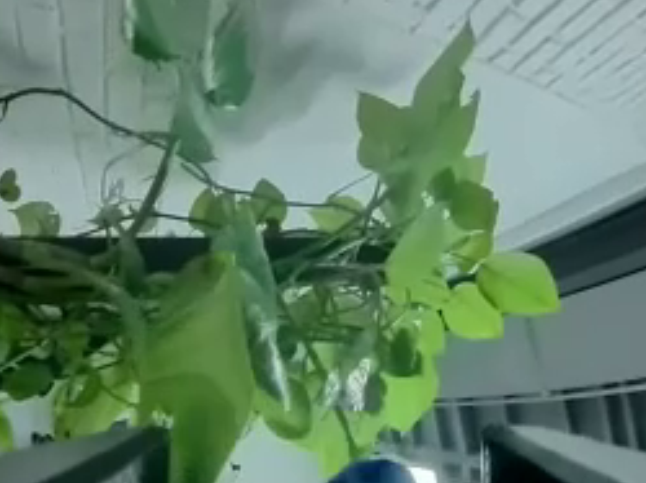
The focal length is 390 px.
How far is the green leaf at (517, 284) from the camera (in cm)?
71.0
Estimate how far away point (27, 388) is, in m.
0.387
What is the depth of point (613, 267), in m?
2.085
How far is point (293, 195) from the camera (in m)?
1.133
